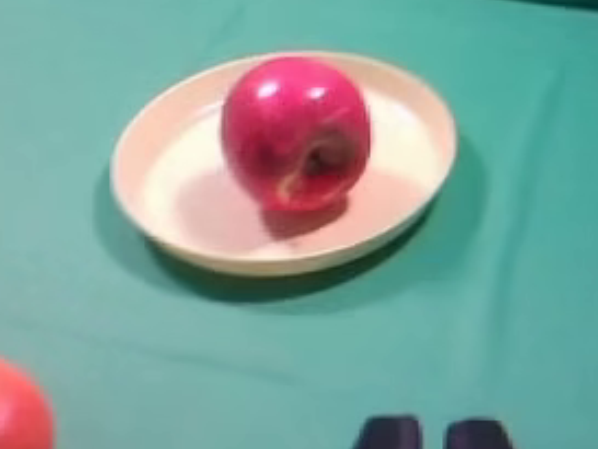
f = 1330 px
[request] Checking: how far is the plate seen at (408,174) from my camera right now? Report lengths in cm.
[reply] Roughly 66cm
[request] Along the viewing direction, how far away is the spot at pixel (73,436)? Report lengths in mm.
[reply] Roughly 523mm
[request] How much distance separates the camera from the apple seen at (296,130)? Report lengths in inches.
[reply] Roughly 22in
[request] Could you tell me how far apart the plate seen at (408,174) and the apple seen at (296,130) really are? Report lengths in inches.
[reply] Roughly 4in
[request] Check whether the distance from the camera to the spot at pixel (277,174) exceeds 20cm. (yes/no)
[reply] Yes
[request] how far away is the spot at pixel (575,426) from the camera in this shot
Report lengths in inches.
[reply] Roughly 20in
